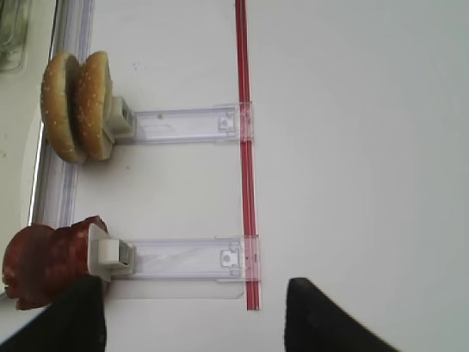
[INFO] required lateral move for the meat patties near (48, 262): Left
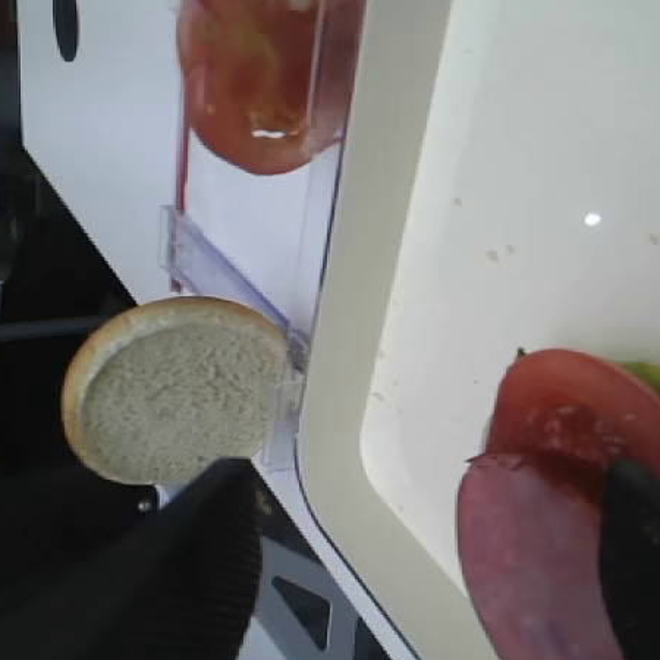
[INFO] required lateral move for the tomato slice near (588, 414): Right
